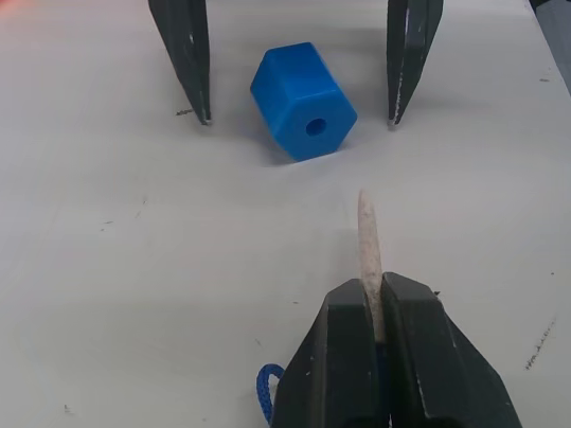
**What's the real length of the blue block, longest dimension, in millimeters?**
41 millimeters

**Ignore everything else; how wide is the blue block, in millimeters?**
27 millimeters

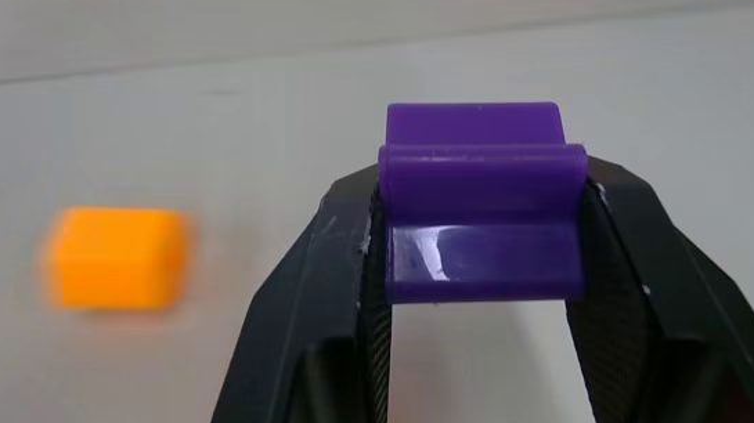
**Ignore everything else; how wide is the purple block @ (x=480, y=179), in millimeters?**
29 millimeters

